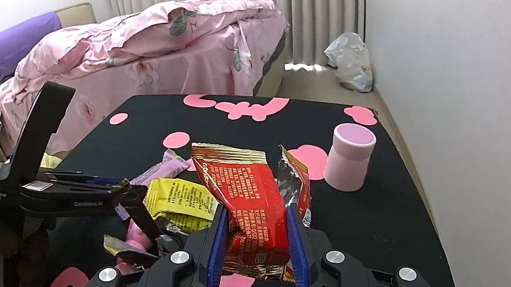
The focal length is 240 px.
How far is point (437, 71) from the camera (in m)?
0.698
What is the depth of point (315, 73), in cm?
203.4
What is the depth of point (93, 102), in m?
0.640
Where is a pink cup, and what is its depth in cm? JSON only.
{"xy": [353, 141], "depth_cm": 24.4}
